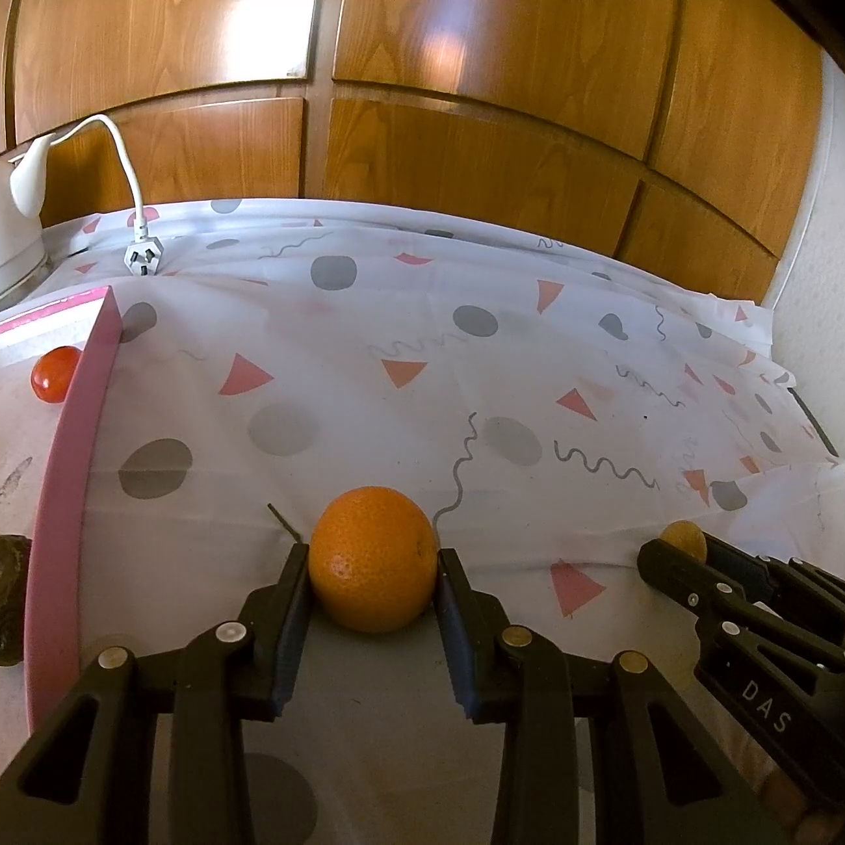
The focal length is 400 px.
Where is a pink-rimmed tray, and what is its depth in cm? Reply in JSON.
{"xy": [77, 429], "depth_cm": 11.9}
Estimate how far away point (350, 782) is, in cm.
7.6
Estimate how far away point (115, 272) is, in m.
0.259
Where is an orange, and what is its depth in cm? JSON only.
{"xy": [374, 559], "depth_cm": 9.6}
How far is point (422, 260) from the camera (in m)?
0.254
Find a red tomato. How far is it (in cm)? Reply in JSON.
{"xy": [55, 372], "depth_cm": 13.6}
